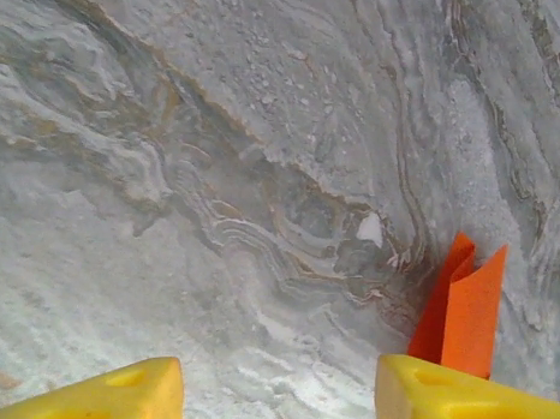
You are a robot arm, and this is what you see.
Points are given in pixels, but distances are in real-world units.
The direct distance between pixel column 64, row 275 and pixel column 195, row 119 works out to 0.081 m.
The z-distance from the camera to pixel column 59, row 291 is 0.170 m.
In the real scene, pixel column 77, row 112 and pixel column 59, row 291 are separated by 0.066 m, point to point.
